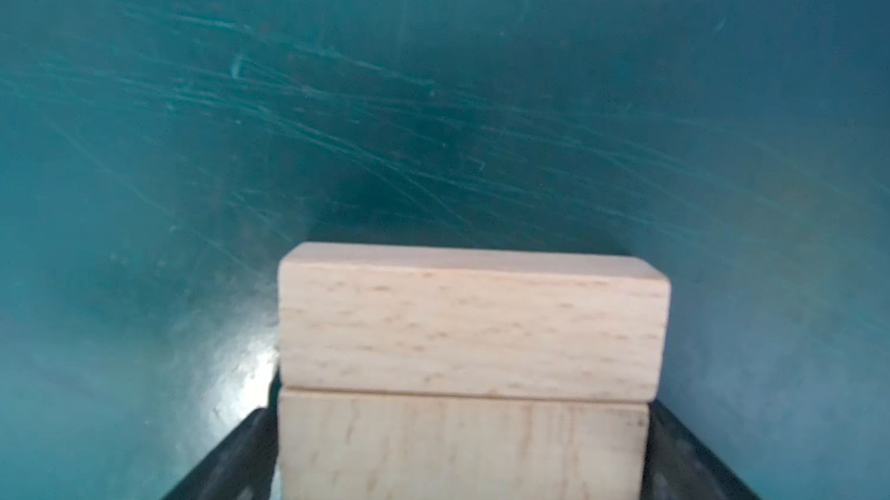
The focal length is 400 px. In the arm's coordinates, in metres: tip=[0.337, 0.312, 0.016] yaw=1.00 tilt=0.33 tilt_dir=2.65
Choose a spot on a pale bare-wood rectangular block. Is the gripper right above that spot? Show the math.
Pale bare-wood rectangular block: at (420, 453)
Where the gripper would land: (436, 427)
Error right in the picture ~ -0.004 m
Error up in the picture ~ 0.004 m
Picture right, in the arm's axes = (cos(yaw), sin(yaw)) = (cos(1.00), sin(1.00)) = (0.540, 0.841)
Picture up, in the arm's axes = (-sin(yaw), cos(yaw)) = (-0.841, 0.540)
Move = error right * picture right + error up * picture up = -0.004 * (0.540, 0.841) + 0.004 * (-0.841, 0.540) = (-0.006, -0.001) m
New position = tip + move = (0.337, 0.312) + (-0.006, -0.001) = (0.331, 0.311) m
Distance to move = sqrt((-0.006)**2 + (-0.001)**2) = 0.006 m
Lined up (within 0.02 m)? 0.006 < 0.02, so yes
